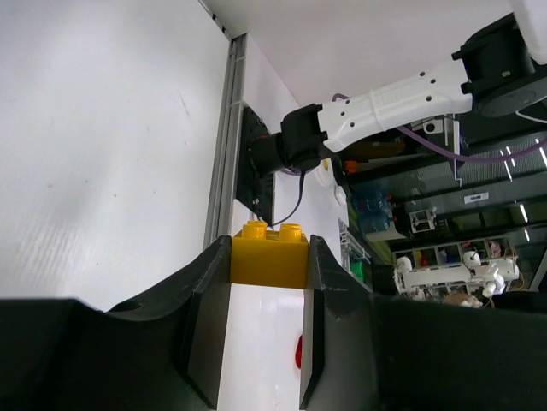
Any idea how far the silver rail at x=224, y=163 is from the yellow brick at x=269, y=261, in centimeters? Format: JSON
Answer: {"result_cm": 40.0}
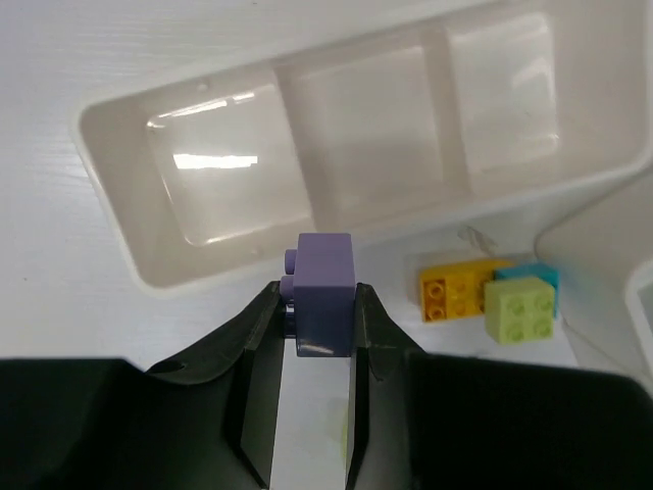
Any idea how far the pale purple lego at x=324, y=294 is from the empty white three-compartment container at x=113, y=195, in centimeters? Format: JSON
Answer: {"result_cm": 11.9}
